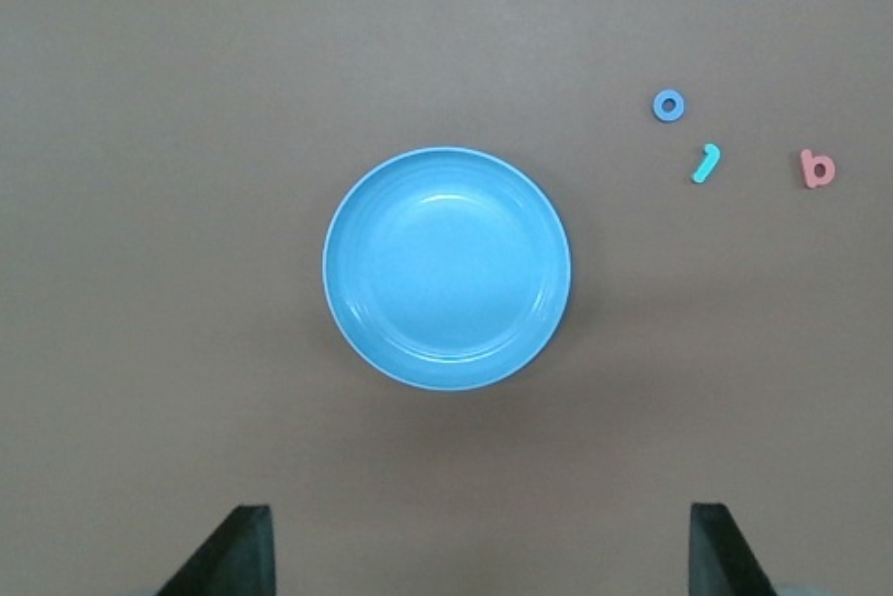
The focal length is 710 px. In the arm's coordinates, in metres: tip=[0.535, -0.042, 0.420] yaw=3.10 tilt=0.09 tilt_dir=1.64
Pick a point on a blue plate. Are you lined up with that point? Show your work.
Blue plate: at (447, 257)
Spot straight below the gripper: (511, 236)
Error right in the picture ≈ -0.052 m
Error up in the picture ≈ -0.016 m
Picture right, in the arm's axes = (cos(yaw), sin(yaw)) = (cos(3.10), sin(3.10)) = (-0.999, 0.042)
Picture up, in the arm's axes = (-sin(yaw), cos(yaw)) = (-0.042, -0.999)
Move = error right × picture right + error up × picture up = -0.052 × (-0.999, 0.042) + (-0.016) × (-0.042, -0.999) = (0.053, 0.014) m
Goal = tip + move = (0.535, -0.042) + (0.053, 0.014) = (0.588, -0.028) m
Length of the move = √(0.053² + 0.014²) = 0.055 m
Lined up (within 0.02 m)? 0.055 ≥ 0.02, so no
